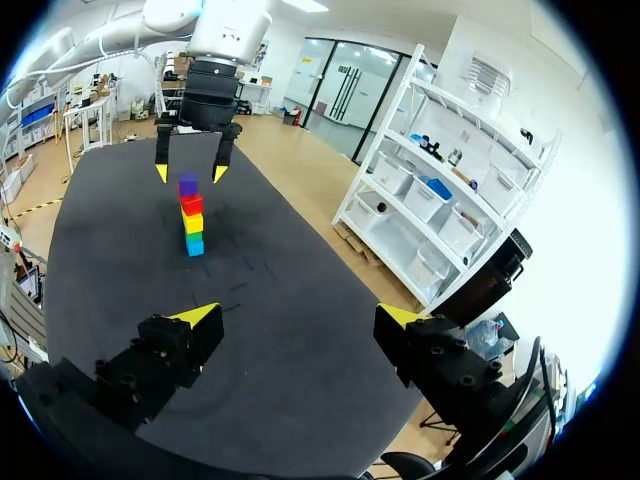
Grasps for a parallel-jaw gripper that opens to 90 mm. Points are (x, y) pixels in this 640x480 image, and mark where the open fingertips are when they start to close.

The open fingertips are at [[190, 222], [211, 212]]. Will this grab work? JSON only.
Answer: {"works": false, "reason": "slips"}

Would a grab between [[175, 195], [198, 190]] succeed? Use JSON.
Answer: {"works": true}

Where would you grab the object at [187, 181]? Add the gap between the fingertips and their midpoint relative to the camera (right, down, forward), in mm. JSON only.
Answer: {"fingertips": [[177, 198], [198, 189]], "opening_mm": 48, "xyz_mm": [-210, -70, 330]}

